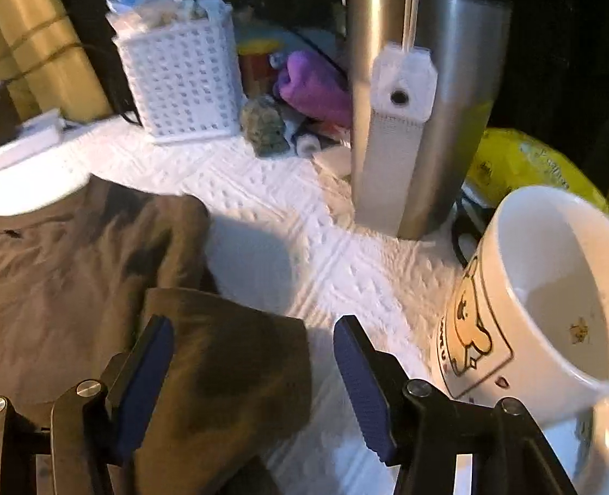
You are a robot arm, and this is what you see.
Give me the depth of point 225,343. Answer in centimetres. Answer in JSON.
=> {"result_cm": 13.4}
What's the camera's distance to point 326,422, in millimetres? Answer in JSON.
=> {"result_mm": 138}
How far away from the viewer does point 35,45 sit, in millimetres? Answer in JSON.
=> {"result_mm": 236}
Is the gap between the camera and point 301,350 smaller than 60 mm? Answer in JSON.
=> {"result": false}
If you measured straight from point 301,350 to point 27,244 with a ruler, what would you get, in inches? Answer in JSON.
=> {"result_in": 9.1}
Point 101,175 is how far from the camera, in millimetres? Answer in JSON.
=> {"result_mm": 266}
